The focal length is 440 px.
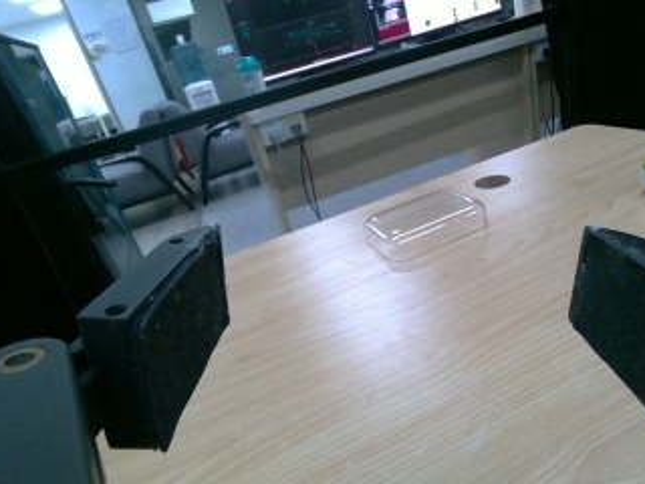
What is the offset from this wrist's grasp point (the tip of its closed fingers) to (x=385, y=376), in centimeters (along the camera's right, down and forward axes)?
(3.1, 10.1, 22.4)

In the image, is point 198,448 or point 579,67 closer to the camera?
point 198,448

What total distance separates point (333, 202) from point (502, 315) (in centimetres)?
115.2

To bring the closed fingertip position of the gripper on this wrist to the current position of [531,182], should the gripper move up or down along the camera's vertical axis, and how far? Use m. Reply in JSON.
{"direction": "up", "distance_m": 0.084}

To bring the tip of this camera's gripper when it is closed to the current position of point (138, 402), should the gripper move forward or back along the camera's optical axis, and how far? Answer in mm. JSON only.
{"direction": "back", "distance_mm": 42}

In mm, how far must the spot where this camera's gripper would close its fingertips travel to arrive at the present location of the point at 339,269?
406

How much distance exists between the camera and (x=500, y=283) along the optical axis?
396 millimetres

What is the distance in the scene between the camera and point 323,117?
4.450 feet

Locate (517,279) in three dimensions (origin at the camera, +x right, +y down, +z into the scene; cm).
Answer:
(18.1, 3.5, 39.3)

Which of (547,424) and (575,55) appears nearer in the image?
(547,424)

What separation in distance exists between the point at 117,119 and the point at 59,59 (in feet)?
2.030

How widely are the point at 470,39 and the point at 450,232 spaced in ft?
2.778

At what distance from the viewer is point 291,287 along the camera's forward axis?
1.676 feet

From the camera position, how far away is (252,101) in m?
1.045

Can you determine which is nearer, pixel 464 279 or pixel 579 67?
pixel 464 279

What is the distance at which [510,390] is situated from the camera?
0.286 metres

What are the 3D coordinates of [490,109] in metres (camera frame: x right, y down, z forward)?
(0.578, -0.453, 1.459)

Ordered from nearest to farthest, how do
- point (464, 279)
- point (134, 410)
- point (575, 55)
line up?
point (134, 410) < point (464, 279) < point (575, 55)

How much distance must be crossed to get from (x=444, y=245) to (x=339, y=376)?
0.705 feet

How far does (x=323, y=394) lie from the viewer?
1.112 feet

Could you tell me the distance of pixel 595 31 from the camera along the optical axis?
1048mm

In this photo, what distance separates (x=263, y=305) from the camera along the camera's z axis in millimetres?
492

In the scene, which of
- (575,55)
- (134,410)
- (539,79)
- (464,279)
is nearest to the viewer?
(134,410)

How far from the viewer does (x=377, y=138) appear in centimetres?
142.4

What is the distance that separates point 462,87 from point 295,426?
1351mm

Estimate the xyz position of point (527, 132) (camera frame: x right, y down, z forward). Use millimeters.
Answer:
(737, -396, 1521)

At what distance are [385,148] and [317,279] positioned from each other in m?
1.020
